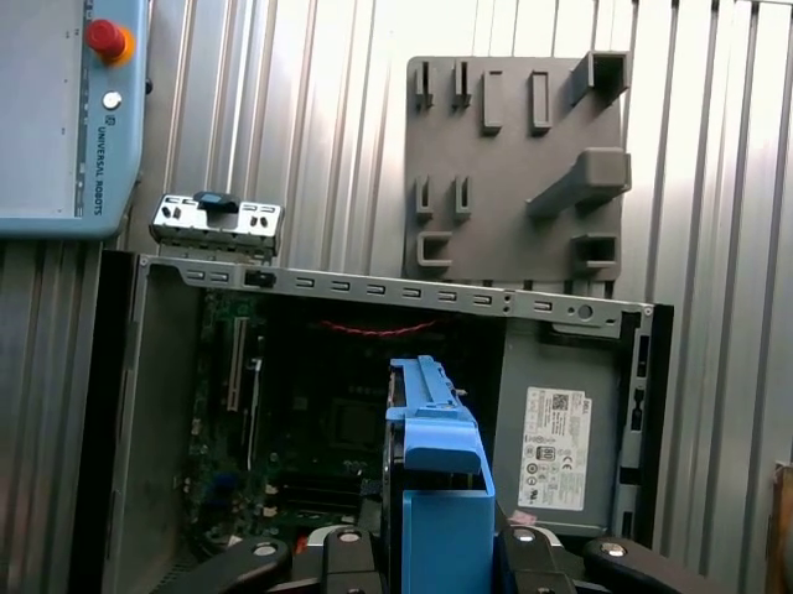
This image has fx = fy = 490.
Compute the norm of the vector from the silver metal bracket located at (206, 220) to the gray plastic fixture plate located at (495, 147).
277 millimetres
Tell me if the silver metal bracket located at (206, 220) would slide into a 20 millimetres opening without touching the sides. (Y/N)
N
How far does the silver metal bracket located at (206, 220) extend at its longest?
91 millimetres
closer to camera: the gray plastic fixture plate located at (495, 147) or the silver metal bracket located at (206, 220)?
the silver metal bracket
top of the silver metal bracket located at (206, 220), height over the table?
141 millimetres
